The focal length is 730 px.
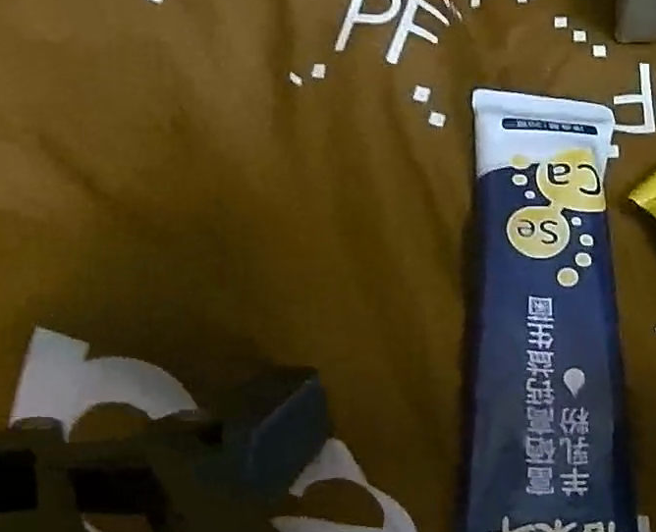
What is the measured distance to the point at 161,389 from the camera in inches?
6.03

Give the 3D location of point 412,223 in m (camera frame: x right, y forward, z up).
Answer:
(0.022, 0.191, 0.011)

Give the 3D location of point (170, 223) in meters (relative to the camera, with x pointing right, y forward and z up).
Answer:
(-0.038, 0.172, 0.010)

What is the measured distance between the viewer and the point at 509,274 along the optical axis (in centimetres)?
17.7

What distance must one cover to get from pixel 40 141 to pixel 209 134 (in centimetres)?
4.6

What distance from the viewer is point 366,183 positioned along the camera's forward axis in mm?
195

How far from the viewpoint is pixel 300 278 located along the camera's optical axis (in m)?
0.181

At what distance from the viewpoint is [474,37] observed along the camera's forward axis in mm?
229

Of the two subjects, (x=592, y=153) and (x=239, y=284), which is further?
(x=592, y=153)

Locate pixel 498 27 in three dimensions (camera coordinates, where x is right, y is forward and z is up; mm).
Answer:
(56, 233, 81)

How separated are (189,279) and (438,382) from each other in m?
0.063

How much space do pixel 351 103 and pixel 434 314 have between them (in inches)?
2.59

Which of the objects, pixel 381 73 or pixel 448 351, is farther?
pixel 381 73

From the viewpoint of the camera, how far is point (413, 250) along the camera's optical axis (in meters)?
0.188

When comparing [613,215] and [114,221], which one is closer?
[114,221]

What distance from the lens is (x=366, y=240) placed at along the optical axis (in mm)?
188

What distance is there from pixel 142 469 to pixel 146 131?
110 millimetres

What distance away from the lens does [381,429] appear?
0.165m

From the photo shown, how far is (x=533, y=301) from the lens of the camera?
0.172m

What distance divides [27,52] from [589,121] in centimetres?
16.4

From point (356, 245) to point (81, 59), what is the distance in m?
0.088
